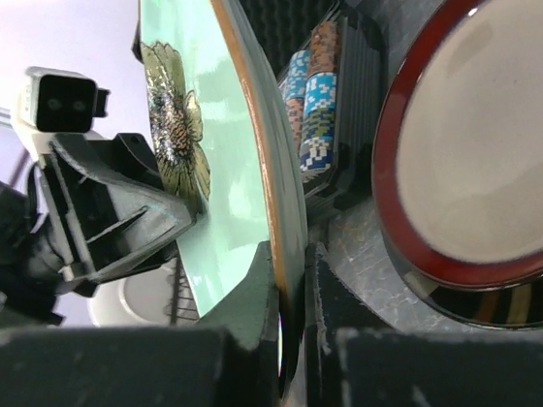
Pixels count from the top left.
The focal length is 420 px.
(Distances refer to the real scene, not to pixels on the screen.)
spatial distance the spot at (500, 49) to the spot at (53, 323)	0.381 m
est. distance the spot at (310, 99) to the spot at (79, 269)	0.246 m
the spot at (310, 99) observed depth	0.395 m
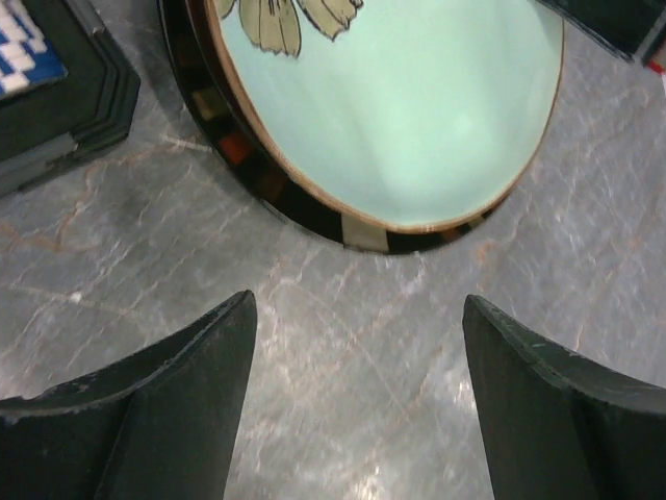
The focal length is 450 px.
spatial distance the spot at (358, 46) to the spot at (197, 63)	0.074 m
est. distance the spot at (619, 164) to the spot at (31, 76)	0.395 m
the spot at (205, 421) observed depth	0.103 m
